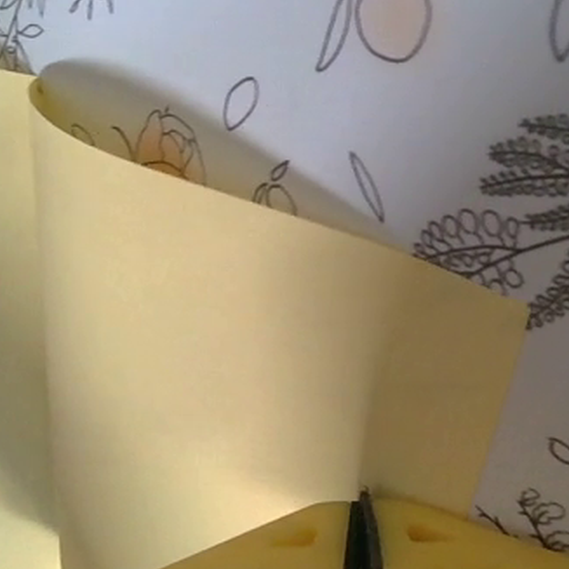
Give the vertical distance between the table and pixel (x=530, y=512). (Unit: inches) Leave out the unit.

0.0

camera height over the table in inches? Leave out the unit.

2.4

